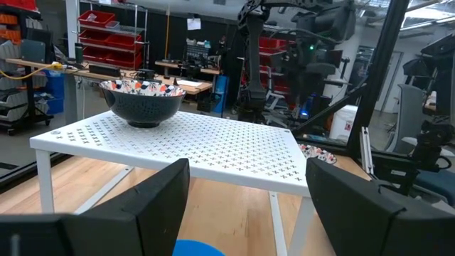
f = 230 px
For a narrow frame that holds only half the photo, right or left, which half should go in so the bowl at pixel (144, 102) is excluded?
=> Right
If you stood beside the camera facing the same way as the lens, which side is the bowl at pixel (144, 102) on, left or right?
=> Left
